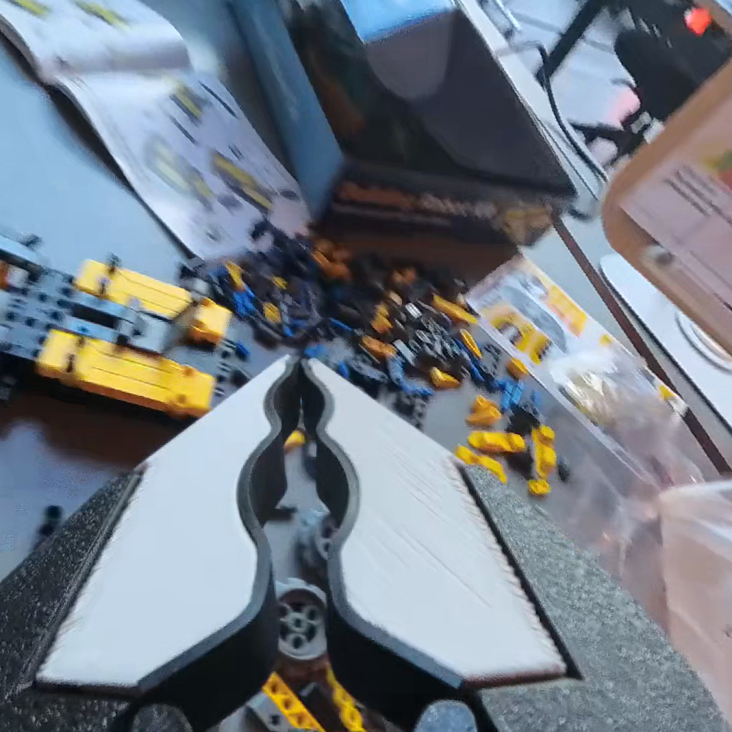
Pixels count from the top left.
**Question:** Checking: how far is the surface at [150, 113] from my camera right now? Answer in cm.
**Answer:** ~38.6 centimeters

**Question:** how far the surface at [38, 409] from the surface at [636, 375]
Answer in cm.
**Answer:** ~39.3 centimeters

**Question:** The surface at [424, 650] and the surface at [620, 304]: how much farther off is the second one? Answer in cm.
**Answer:** ~49.4 centimeters

**Question:** how far is it the surface at [150, 113] to the surface at [424, 650]
Answer in cm.
**Answer:** ~41.3 centimeters

**Question:** i need the depth for the surface at [38, 409]
Answer in cm.
**Answer:** ~24.0 centimeters

